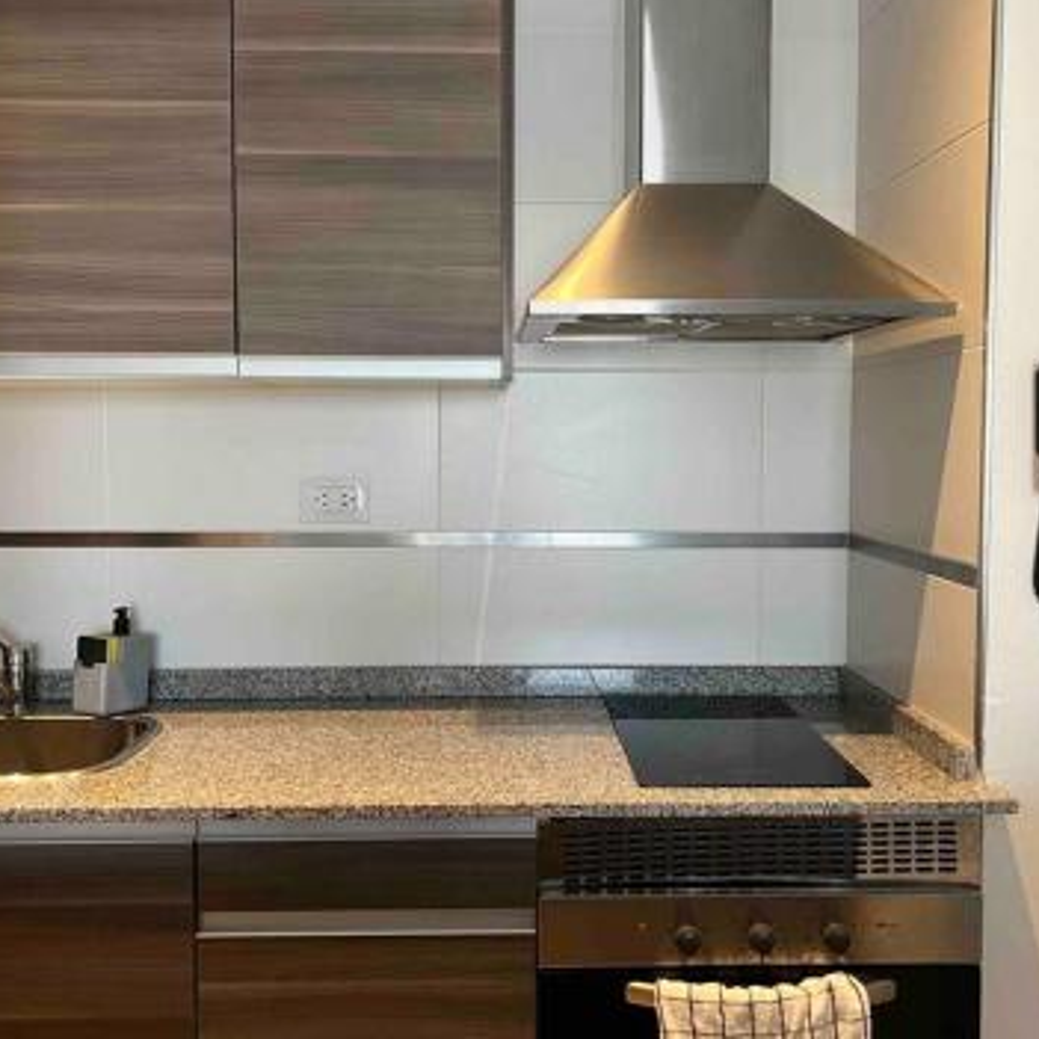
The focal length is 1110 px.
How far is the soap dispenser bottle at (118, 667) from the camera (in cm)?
198.6
